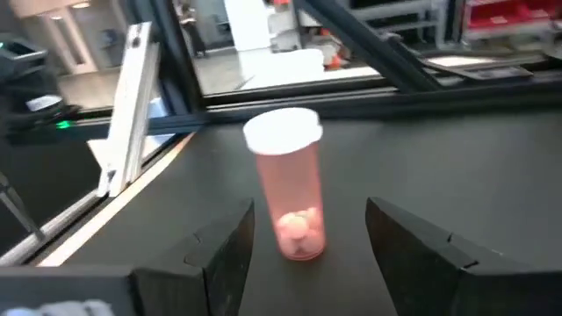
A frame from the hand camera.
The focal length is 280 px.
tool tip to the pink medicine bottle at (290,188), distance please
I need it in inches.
0.4

